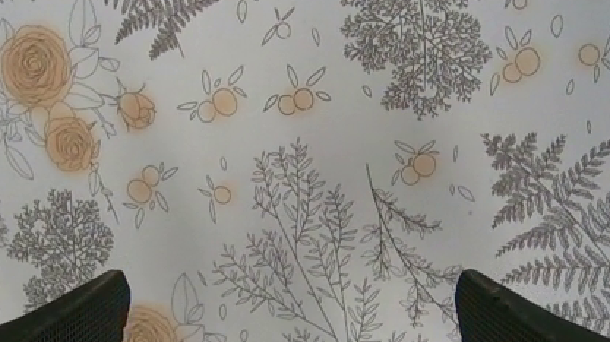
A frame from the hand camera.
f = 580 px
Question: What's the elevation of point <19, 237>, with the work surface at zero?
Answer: 0 millimeters

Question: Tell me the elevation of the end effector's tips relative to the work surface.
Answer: 116 millimeters

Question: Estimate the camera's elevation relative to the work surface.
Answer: 258 millimeters

